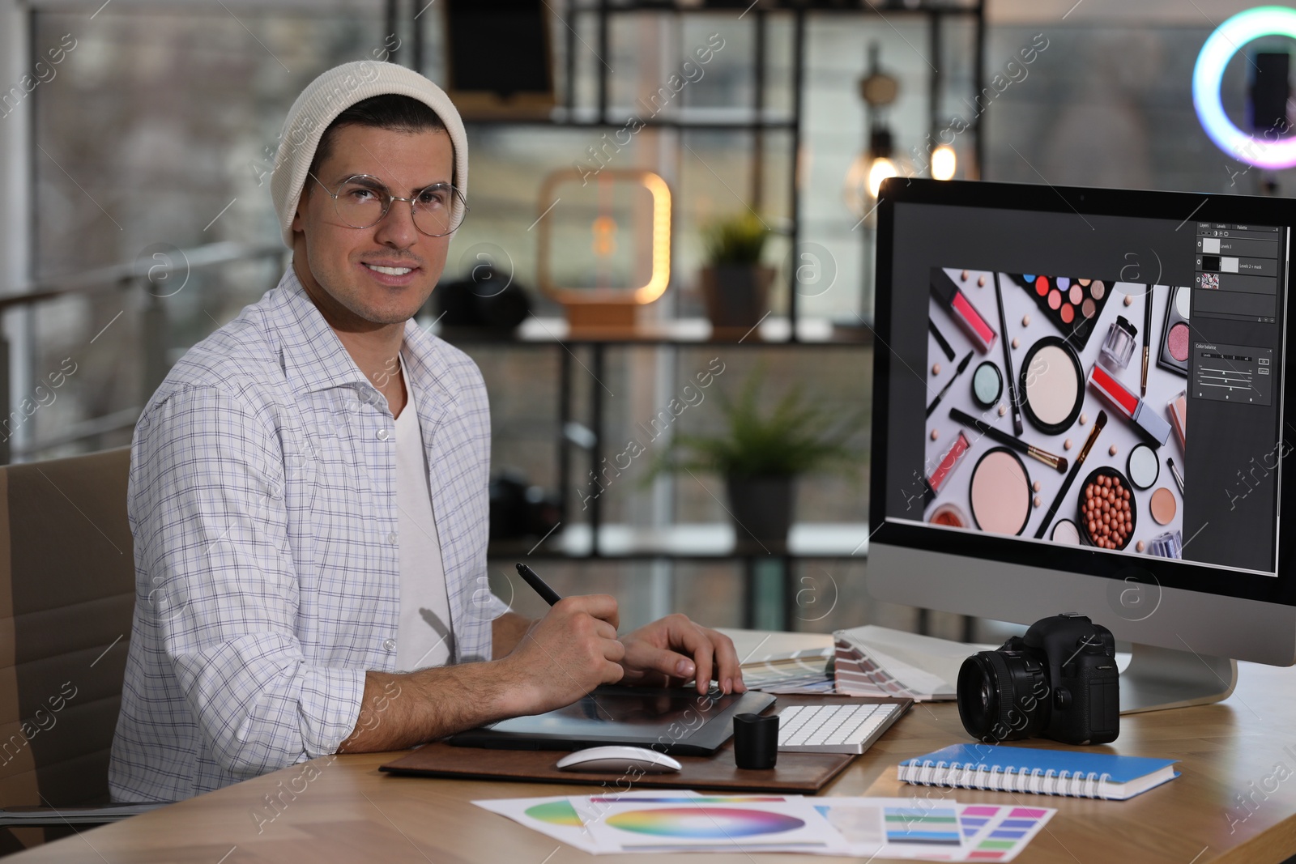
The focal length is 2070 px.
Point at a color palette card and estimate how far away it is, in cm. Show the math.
Position in the image: (712, 824)
Opposite edges: (587, 822), (841, 837)
Apparent size = sqrt((841 - 587)**2 + (837 - 822)**2) = 254 px
Physical size ~ 22.6 cm
Depth = focal length * physical size / apparent size = 2070 * 22.6 / 254 = 184.2 cm
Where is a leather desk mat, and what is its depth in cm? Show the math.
Position in the image: (690, 776)
Opposite edges: (379, 768), (907, 710)
Apparent size = sqrt((907 - 379)**2 + (768 - 710)**2) = 531 px
Physical size ~ 50.9 cm
Depth = focal length * physical size / apparent size = 2070 * 50.9 / 531 = 198.4 cm
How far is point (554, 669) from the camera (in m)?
2.11
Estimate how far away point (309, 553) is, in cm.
226.2
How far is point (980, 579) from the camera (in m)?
2.35
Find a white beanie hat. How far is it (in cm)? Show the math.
Position in the image: (334, 104)
Opposite edges: (275, 155), (444, 91)
Apparent size = sqrt((444 - 275)**2 + (155 - 91)**2) = 181 px
Physical size ~ 20.7 cm
Depth = focal length * physical size / apparent size = 2070 * 20.7 / 181 = 236.7 cm
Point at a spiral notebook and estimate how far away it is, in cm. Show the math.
Position in the image: (1038, 772)
Opposite edges: (898, 767), (1178, 775)
Apparent size = sqrt((1178 - 898)**2 + (775 - 767)**2) = 280 px
Physical size ~ 26.7 cm
Depth = focal length * physical size / apparent size = 2070 * 26.7 / 280 = 197.4 cm
